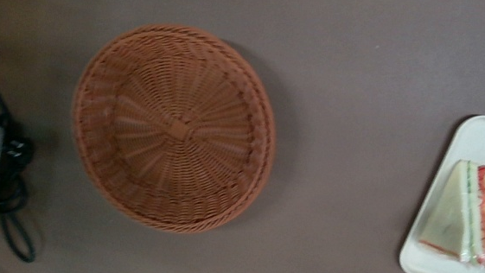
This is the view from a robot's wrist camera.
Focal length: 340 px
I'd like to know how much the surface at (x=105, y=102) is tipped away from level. ~54 degrees
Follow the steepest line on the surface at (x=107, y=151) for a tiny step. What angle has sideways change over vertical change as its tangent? ~37 degrees
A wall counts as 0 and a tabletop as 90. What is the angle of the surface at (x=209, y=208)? ~33 degrees
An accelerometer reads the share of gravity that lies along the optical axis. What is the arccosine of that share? ~16 degrees
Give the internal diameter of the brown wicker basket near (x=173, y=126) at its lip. ~27.4 centimeters
